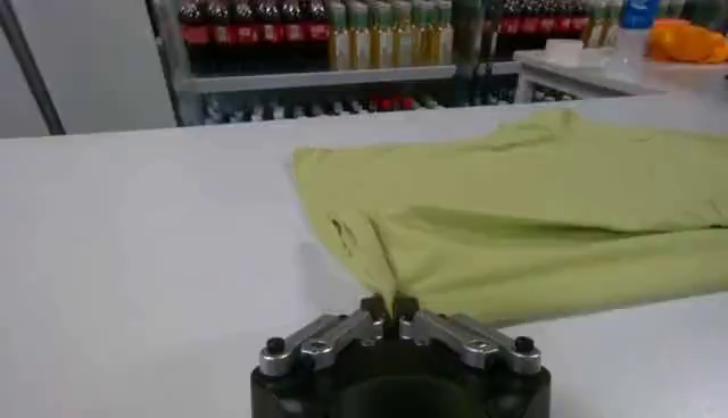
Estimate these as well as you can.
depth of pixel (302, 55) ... 47 inches.
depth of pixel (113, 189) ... 14 inches.
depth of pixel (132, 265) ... 10 inches.
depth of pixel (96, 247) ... 11 inches.
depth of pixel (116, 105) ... 64 inches.
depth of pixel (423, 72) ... 51 inches.
